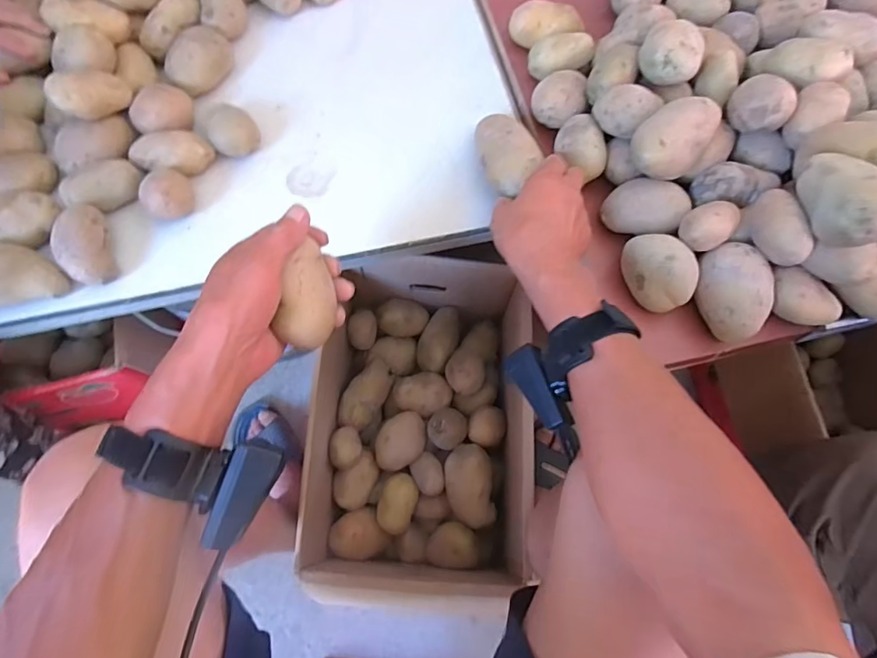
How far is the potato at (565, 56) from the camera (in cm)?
55.6
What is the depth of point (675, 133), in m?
0.456
